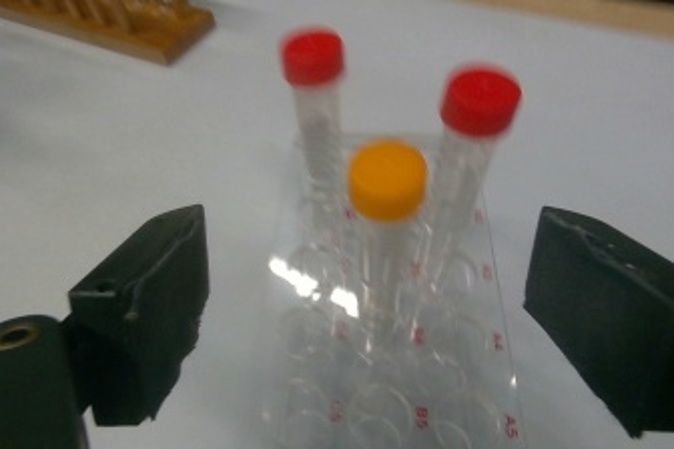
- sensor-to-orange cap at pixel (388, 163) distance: 113 mm
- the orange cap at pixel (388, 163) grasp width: 19 mm
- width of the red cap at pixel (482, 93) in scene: 19 mm
